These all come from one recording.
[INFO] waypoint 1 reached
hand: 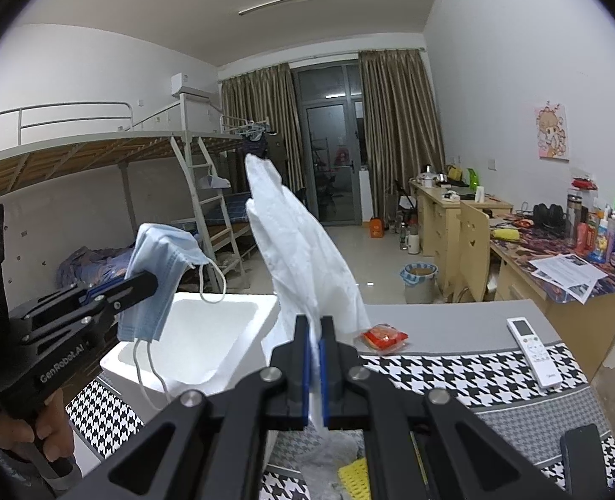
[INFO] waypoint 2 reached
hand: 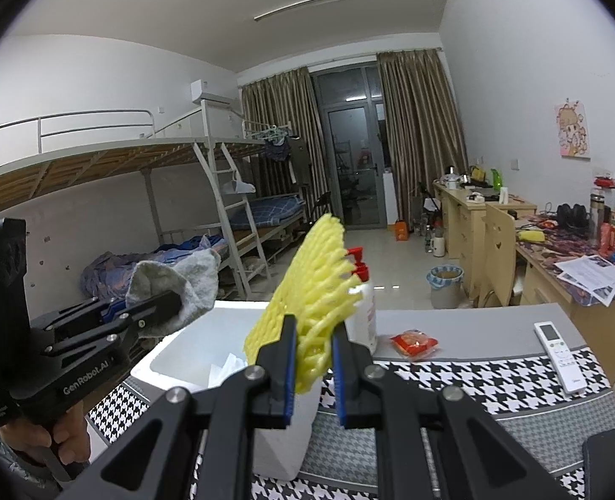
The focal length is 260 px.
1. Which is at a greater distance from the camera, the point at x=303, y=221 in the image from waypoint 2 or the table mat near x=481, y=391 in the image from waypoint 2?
The point at x=303, y=221 in the image from waypoint 2 is deeper.
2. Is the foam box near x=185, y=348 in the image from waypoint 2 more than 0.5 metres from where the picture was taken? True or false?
False.
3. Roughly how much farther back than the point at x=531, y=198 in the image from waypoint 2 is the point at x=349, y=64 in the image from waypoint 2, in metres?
1.86 metres farther.
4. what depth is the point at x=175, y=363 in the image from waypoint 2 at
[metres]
Around 0.27 metres.
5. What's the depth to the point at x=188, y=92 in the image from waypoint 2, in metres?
2.77 metres from the camera.
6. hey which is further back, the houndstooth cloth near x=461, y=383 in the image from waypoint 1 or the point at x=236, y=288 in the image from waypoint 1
The point at x=236, y=288 in the image from waypoint 1.
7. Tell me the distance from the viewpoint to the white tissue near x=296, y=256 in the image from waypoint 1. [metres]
That's 0.11 metres.
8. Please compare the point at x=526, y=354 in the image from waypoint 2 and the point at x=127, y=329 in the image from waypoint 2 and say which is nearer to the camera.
the point at x=127, y=329 in the image from waypoint 2
